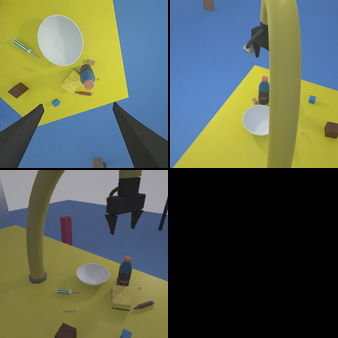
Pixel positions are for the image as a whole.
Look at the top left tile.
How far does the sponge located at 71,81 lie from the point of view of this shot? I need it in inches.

Maybe 14.8 in.

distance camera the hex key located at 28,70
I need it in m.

It's about 0.372 m away.

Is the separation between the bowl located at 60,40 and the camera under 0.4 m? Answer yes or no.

yes

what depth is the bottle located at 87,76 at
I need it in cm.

The depth is 25.4 cm.

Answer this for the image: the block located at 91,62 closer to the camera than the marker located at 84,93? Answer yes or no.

yes

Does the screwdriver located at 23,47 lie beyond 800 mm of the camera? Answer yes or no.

no

